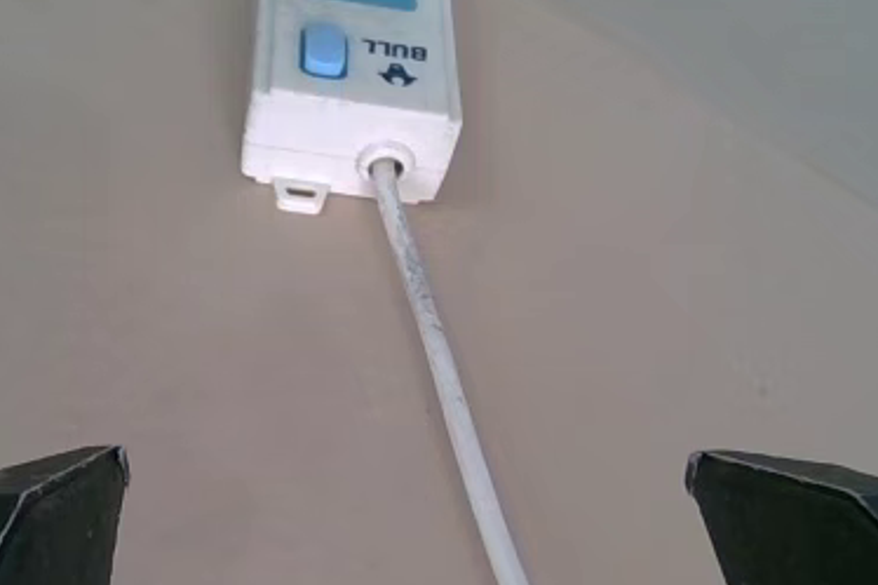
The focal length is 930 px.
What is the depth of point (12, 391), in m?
0.224
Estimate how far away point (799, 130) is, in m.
0.338
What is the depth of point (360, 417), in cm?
24.2
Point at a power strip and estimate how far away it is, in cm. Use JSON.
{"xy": [353, 76], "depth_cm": 24.3}
